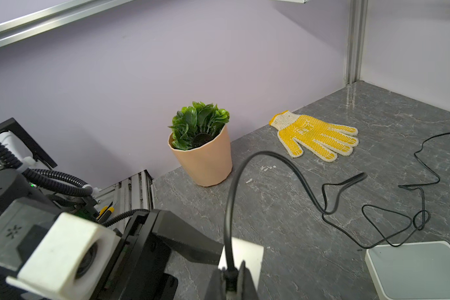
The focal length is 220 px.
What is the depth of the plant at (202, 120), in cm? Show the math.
Physical size: about 12.3 cm
Edge pixels: (173, 137), (223, 109)
Size in the image = sqrt((223 - 173)^2 + (137 - 109)^2) = 57 px
Distance from the camera = focal length * physical size / size in the image = 220 * 12.3 / 57 = 47.5 cm
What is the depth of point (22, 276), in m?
0.09
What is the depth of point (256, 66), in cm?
61.0
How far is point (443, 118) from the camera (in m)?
0.49
